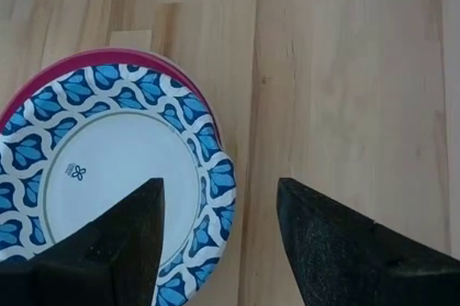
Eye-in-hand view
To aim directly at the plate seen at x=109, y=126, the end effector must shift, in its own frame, down.
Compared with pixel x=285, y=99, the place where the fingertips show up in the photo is lower.
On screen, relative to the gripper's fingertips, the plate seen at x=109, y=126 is higher.
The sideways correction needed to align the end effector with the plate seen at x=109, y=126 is 82 mm to the left.
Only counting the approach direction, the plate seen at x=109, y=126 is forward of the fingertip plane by 188 mm.
